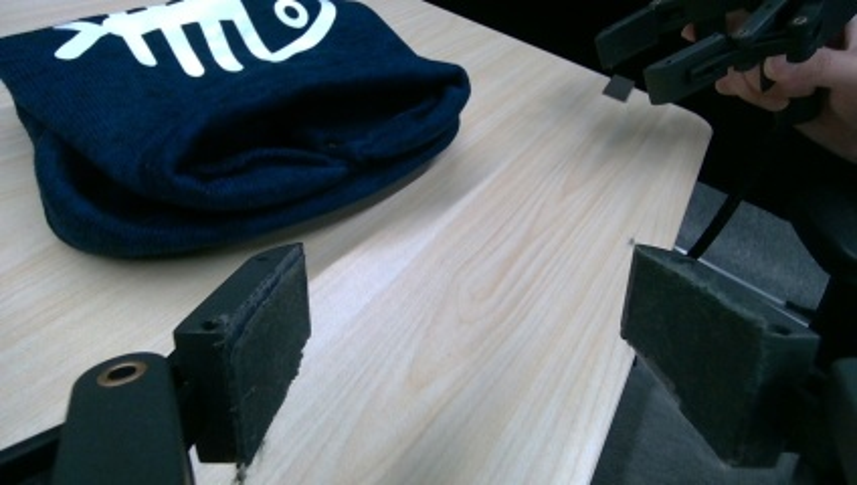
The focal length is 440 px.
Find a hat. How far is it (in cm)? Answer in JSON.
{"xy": [223, 132], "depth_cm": 16.8}
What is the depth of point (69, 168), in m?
0.17
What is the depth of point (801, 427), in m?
0.06
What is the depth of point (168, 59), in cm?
21.6
